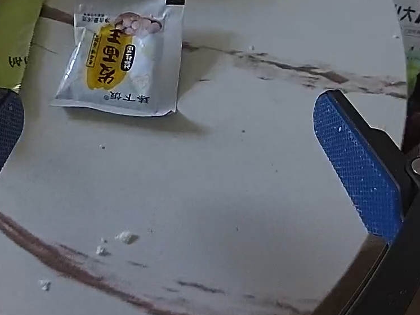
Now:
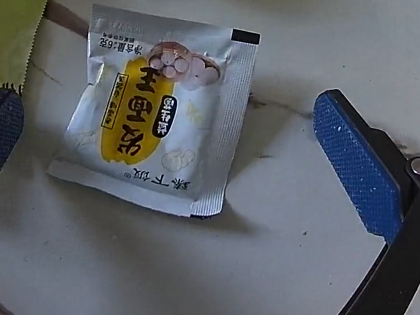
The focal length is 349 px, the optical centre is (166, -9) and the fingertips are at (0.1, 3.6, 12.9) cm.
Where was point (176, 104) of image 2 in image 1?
[135, 48]
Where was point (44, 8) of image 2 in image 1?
[40, 11]
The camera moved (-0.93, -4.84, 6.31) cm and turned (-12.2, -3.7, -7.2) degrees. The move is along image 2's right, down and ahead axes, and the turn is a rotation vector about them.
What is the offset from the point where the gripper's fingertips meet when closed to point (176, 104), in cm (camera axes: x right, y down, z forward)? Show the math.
In image 1: (135, 48)
Lens distortion: small
Corrected for the turn = (135, 48) rotated by (12.2, 3.7, 7.2) degrees = (156, -30)
Parallax in y = -30 − 104 = -134 px
Pixels from centre = -30 − (-9) = -21 px
Depth = (focal length × move down − pixels from centre × move ahead) ÷ parallax = (349 × (-4.84) − (-21) × 6.31) ÷ (-134) = (-1689.16 − (-132.51)) ÷ (-134) = -1556.65 ÷ (-134) = 11.6 cm
Right of the camera ≈ 0.4 cm
Down from the camera ≈ 3.9 cm
Offset = (right, down, depth) − fingertips = (0.4, 3.9, 11.6) − (0.1, 3.6, 12.9) = (0.3, 0.3, -1.3) cm
Between the fingers? yes
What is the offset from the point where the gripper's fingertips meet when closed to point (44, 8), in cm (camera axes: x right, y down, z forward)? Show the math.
In image 1: (40, 11)
Lens distortion: small
Corrected for the turn = (40, 11) rotated by (12.2, 3.7, 7.2) degrees = (66, -78)
Parallax in y = -78 − 8 = -86 px
Pixels from centre = -78 − (-9) = -69 px
Depth = (focal length × move down − pixels from centre × move ahead) ÷ parallax = (349 × (-4.84) − (-69) × 6.31) ÷ (-86) = (-1689.16 − (-435.39)) ÷ (-86) = -1253.77 ÷ (-86) = 14.6 cm
Right of the camera ≈ -5.4 cm
Down from the camera ≈ 0.8 cm
Offset = (right, down, depth) − fingertips = (-5.4, 0.8, 14.6) − (0.1, 3.6, 12.9) = (-5.5, -2.8, 1.7) cm
Between the fingers? no
